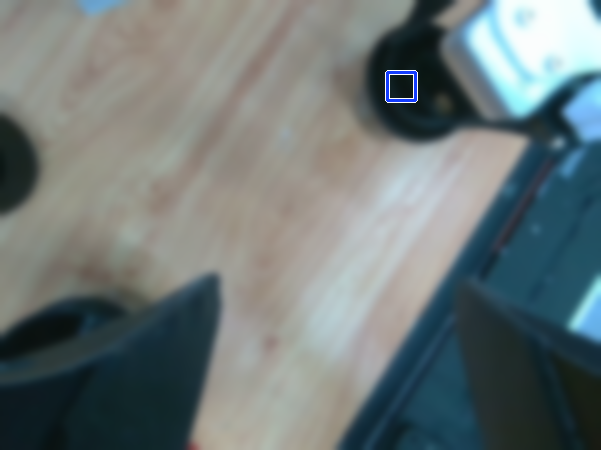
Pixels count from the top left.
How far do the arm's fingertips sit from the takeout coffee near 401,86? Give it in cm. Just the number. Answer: 20.9
